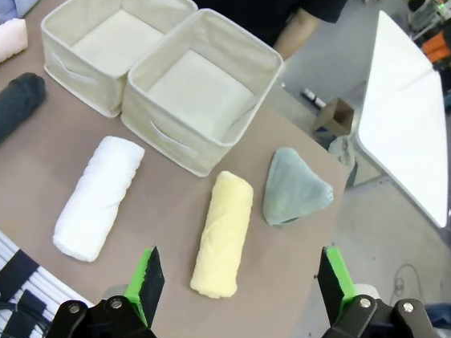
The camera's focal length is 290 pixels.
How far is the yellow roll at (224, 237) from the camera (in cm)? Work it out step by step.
Real size ≈ 22.0 cm
Opposite edges: (210, 297), (239, 178)
Apparent size = √((239 − 210)² + (297 − 178)²) = 122 px
Distance from the camera = focal length × real size / apparent size = 290 × 22.0 / 122 = 52.3 cm
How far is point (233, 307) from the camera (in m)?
0.533
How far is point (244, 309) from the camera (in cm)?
54.0
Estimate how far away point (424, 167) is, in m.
1.009
